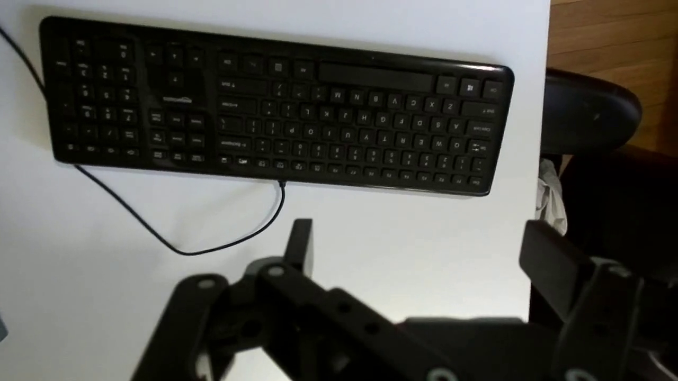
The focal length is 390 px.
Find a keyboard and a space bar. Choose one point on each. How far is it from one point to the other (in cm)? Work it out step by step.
Keyboard: at (276, 106), depth: about 38.2 cm
Space bar: at (376, 78), depth: about 37.7 cm
Difference across the image: about 10.2 cm
Depth difference = 38.2 - 37.7 = 0.5 cm
Straight-line distance = sqrt(difference across the image^2 + depth difference^2) = sqrt(10.2^2 + 0.5^2) = 10.2 cm
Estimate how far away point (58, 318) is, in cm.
49.7
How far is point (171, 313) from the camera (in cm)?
9.6
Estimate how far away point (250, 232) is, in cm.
45.6
